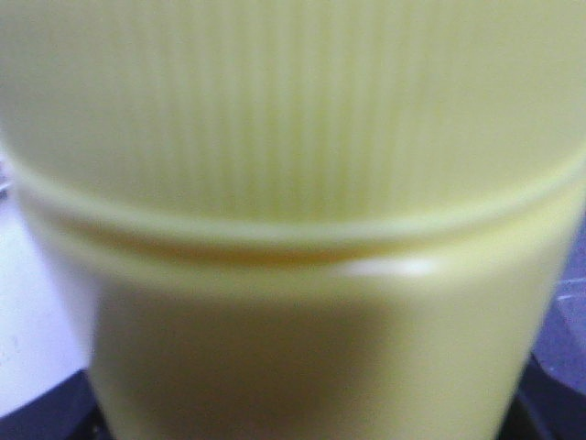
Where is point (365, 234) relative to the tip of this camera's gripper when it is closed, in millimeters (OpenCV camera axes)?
(23, -23, 40)

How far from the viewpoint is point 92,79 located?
0.132m

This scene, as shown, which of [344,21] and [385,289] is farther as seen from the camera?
[344,21]

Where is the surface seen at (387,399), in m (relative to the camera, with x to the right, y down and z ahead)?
(0.016, 0.031, 0.075)

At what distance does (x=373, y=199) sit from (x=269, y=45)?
66 millimetres

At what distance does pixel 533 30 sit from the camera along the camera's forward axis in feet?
0.522

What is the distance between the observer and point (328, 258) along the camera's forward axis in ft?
0.484

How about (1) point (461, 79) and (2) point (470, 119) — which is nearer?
(1) point (461, 79)

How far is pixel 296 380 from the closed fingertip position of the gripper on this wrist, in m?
0.060

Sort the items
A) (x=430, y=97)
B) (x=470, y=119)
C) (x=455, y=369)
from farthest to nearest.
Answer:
(x=470, y=119) > (x=430, y=97) > (x=455, y=369)

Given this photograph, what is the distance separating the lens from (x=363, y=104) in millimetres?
157

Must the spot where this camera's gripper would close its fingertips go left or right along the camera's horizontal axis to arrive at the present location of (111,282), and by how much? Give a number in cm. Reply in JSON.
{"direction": "left", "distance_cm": 4.3}

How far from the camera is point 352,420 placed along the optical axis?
0.234ft

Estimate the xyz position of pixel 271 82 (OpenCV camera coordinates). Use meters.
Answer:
(-0.006, -0.040, 0.141)

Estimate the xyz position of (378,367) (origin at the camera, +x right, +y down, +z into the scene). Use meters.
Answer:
(0.016, 0.028, 0.080)

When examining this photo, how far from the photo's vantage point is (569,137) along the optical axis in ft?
0.550

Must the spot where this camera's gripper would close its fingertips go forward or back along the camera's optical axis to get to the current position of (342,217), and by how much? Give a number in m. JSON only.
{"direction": "forward", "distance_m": 0.039}

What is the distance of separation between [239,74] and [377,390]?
0.099 metres

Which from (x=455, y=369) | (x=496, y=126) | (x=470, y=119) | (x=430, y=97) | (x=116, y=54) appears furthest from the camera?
(x=496, y=126)

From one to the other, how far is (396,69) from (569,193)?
0.085 m

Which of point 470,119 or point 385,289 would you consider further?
point 470,119

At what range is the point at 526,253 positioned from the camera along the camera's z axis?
19.0 centimetres

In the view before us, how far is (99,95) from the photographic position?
0.134 meters

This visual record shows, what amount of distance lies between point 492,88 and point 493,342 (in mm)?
98

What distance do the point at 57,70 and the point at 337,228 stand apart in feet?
0.322

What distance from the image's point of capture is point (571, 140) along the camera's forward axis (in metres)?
0.167
